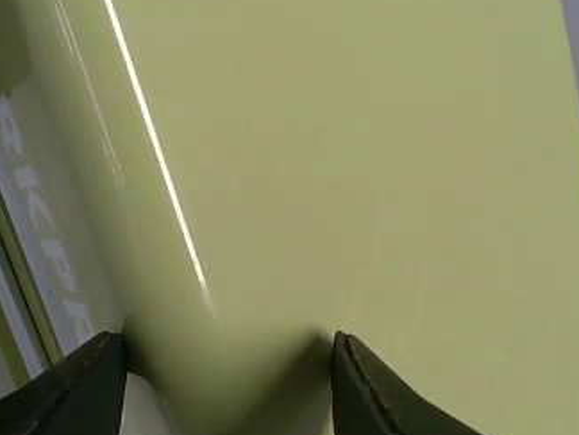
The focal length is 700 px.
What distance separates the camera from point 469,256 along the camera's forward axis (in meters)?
0.170

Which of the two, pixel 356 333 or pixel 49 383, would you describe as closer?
pixel 49 383

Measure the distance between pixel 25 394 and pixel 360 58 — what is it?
0.095 metres

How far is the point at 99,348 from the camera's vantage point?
5.11 inches

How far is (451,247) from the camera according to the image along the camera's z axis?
0.167 meters

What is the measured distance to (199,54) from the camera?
0.133 m

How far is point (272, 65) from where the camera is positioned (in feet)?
0.461

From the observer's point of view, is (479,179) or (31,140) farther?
(479,179)

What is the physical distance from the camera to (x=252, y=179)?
138 mm

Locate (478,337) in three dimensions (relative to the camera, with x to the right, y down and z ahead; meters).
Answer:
(0.046, 0.030, 0.173)

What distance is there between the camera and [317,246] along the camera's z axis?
5.77 inches

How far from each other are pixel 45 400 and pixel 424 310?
0.302 ft

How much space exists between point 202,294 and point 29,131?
0.049 metres

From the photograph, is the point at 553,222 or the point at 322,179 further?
the point at 553,222

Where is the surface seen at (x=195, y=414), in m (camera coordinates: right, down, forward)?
(-0.019, 0.039, 0.136)

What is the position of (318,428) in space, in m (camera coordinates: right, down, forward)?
(0.006, 0.045, 0.148)

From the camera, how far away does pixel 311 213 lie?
146 mm

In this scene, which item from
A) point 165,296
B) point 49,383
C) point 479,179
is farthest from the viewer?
point 479,179

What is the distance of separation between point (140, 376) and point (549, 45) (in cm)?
13.1

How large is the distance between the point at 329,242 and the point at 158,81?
0.048 meters

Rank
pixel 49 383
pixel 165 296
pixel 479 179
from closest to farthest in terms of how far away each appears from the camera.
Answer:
1. pixel 49 383
2. pixel 165 296
3. pixel 479 179

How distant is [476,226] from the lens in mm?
171
